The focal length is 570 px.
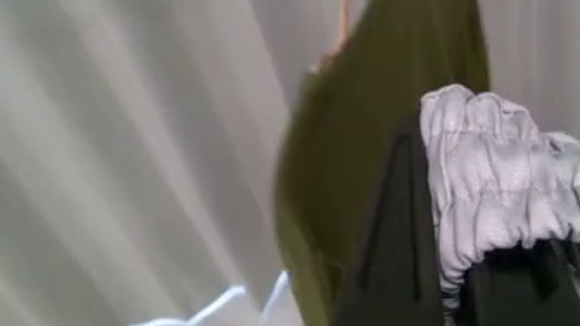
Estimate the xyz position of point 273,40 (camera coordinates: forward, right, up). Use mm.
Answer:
(1096, -28, 237)

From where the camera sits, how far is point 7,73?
1.039m

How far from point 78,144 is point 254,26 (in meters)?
0.402

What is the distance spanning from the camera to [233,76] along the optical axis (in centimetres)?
112.8

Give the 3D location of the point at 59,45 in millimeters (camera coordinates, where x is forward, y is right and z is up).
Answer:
(1028, -387, 202)

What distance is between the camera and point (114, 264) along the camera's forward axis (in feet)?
4.362

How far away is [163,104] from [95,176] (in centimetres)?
20.8

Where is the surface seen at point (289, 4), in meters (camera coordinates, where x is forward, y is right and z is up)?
(1.065, 0.001, 0.300)

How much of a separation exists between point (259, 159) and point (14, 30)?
1.663 ft

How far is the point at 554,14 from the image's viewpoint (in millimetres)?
1199

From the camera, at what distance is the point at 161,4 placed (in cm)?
102.4

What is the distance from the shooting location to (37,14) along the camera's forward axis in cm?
99.1

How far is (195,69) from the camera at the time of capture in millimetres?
1105

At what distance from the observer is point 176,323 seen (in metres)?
1.448

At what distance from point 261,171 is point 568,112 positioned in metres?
0.814

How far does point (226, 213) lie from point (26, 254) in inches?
15.66

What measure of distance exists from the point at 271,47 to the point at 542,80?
676 mm

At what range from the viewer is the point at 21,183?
1.172 metres
